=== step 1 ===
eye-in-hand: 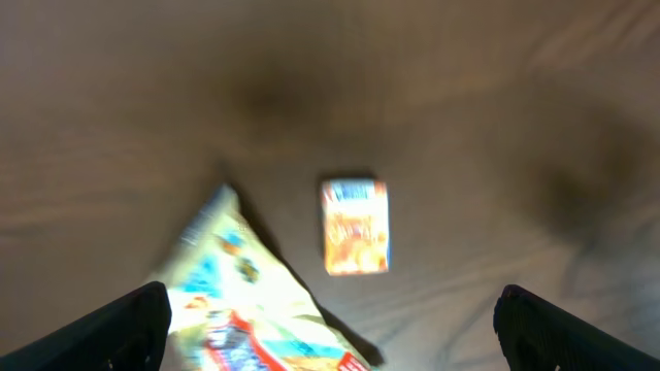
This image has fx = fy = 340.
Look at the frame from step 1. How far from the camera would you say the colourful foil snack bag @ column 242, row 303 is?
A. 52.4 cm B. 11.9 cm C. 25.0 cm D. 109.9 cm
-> C.
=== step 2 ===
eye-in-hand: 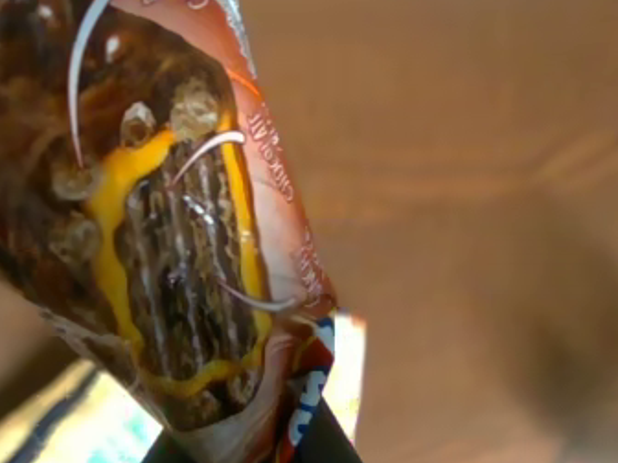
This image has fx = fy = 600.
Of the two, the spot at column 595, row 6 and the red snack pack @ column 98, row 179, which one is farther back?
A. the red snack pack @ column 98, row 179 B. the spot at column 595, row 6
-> B.
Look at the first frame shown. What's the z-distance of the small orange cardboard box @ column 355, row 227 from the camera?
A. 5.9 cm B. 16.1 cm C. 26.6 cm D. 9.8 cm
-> C.
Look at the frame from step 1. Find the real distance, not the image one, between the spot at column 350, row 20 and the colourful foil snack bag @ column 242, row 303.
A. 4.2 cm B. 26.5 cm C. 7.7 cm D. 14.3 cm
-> B.
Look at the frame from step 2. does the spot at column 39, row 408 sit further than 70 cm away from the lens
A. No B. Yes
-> A.
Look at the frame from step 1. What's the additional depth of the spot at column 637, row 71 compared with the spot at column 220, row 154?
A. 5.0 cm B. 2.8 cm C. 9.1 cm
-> A.
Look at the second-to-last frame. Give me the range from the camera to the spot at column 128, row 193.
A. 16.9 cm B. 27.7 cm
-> B.
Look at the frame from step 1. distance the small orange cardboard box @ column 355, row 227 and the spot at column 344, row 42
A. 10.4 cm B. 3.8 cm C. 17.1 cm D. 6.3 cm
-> C.
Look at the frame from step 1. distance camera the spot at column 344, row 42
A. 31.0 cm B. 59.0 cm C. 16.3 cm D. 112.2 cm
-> A.
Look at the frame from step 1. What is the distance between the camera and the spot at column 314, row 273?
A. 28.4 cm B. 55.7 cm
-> A.
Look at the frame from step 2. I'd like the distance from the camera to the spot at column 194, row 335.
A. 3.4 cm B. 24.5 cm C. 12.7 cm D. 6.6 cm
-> D.
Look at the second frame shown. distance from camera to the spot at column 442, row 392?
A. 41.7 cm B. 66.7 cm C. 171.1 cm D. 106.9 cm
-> A.
